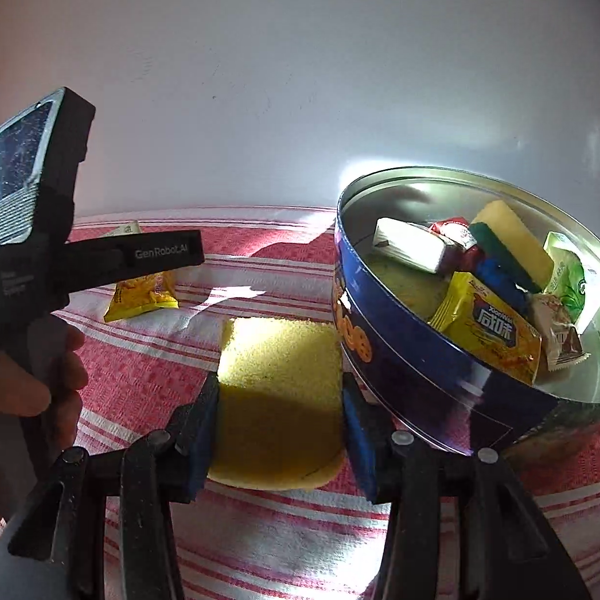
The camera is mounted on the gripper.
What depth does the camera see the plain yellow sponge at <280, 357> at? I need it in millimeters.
107 millimeters

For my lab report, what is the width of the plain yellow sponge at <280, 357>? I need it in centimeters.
4.3 centimeters

